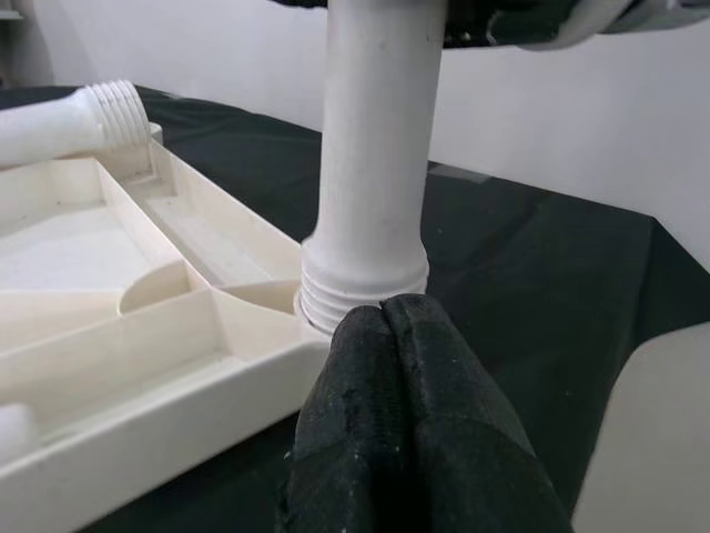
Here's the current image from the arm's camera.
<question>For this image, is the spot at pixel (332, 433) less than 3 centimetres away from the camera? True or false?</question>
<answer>False.</answer>
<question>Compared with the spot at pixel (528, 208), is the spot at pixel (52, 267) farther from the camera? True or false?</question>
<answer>False.</answer>
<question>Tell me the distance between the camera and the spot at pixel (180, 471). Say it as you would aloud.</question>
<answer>Fifteen centimetres.</answer>
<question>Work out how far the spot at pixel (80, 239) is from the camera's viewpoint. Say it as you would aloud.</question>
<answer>Thirty centimetres.</answer>
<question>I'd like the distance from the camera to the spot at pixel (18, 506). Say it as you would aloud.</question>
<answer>Twelve centimetres.</answer>
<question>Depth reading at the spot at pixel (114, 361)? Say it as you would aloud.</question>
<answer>Eighteen centimetres.</answer>
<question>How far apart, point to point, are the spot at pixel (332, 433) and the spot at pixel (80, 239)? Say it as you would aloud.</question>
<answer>Thirty-one centimetres.</answer>
